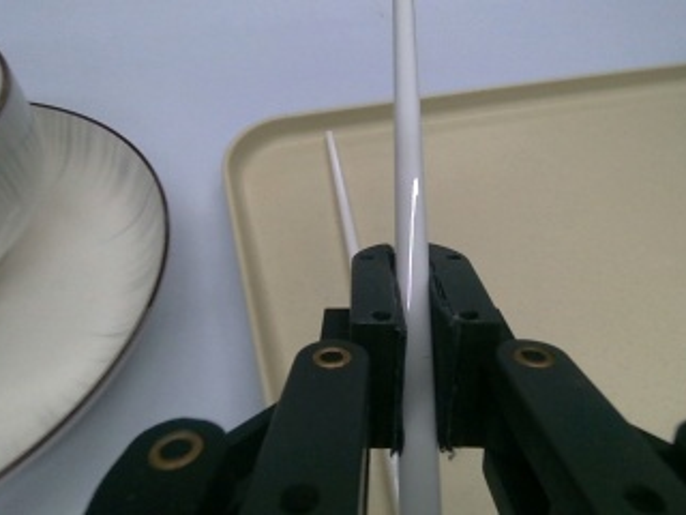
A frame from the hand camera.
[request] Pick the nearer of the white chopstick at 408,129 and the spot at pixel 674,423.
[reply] the white chopstick at 408,129
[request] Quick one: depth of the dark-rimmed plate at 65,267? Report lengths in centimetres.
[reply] about 18.7 centimeters
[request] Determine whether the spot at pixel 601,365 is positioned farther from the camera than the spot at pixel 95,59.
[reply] no
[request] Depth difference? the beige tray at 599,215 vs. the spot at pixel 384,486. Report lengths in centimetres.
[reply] about 8.0 centimeters
